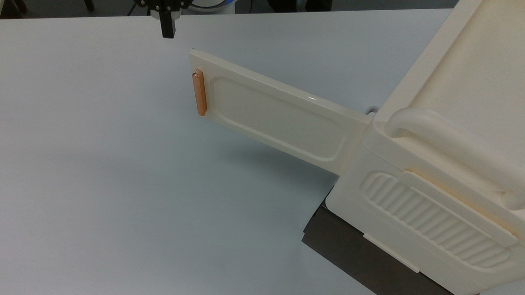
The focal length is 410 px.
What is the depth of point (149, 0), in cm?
52.9
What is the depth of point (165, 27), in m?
0.553
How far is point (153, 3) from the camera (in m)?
0.526
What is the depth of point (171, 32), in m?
0.560
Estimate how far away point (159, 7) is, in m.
0.530
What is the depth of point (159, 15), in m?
0.538
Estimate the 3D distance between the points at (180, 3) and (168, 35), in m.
0.051
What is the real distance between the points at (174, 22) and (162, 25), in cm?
1.7
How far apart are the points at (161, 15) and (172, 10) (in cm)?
1.8
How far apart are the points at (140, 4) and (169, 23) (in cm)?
4.2
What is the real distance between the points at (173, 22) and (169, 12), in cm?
1.8
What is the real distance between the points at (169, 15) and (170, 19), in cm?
0.6
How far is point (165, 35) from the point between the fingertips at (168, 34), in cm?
1.2
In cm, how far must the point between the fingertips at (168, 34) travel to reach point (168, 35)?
1.2
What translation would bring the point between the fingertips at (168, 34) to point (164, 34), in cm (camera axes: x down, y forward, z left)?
0.4, -1.1, 0.3
